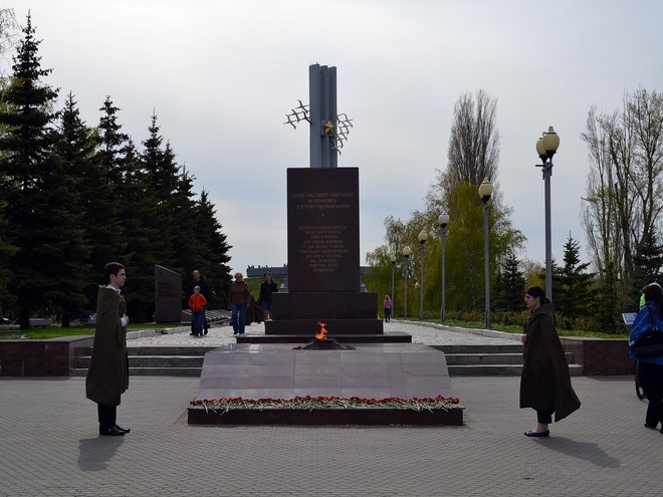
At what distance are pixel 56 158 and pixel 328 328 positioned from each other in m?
17.7

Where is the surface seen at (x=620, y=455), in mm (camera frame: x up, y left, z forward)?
(-2016, -2813, 8633)

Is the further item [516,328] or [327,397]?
[516,328]

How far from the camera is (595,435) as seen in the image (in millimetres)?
9930

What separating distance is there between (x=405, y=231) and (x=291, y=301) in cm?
5105

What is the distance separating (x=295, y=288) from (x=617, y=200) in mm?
29987

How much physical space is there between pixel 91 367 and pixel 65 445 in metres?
0.98

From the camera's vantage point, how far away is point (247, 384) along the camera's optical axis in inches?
459

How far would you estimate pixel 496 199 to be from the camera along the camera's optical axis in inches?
2309

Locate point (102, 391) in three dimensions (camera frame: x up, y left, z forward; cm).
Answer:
(-156, 250, 966)

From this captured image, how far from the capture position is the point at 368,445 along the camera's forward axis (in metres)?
9.27

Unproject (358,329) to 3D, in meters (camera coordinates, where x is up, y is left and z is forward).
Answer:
(-1.68, -0.55, 18.30)

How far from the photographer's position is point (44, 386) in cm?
1501

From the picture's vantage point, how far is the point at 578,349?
1719cm

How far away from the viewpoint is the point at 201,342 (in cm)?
2073

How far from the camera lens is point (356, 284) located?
18533 millimetres

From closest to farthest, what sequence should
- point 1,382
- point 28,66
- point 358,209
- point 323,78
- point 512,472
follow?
point 512,472
point 1,382
point 358,209
point 323,78
point 28,66

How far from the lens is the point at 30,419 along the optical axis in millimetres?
11067

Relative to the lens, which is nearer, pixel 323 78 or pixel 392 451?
pixel 392 451

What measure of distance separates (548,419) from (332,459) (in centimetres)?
278

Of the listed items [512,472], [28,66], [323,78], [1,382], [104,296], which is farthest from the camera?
[28,66]

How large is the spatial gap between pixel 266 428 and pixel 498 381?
6.47 metres

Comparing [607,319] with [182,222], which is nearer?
[607,319]
